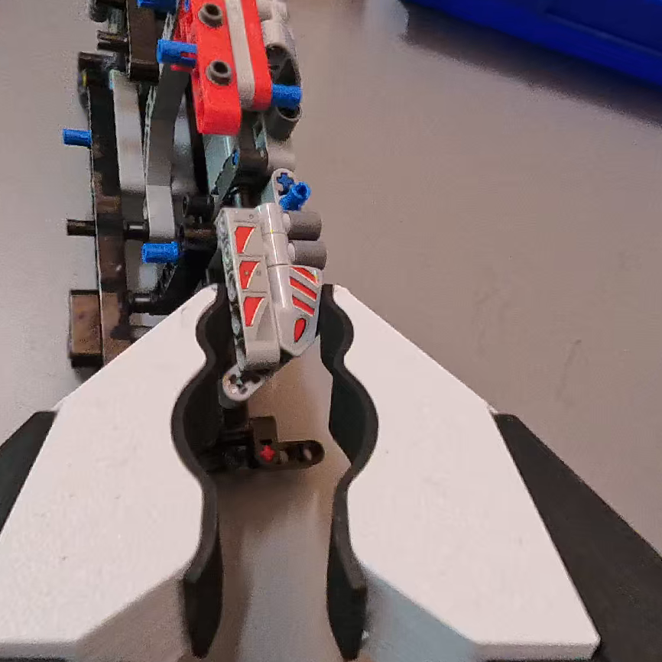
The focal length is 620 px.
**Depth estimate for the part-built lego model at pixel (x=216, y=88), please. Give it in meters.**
0.14

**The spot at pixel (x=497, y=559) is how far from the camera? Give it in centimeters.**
7

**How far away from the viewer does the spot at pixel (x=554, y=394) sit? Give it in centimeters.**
24

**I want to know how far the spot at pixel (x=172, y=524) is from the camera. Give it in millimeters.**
73

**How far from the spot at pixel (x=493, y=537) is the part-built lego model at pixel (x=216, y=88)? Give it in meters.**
0.11

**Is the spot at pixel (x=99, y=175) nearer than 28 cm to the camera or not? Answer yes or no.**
yes

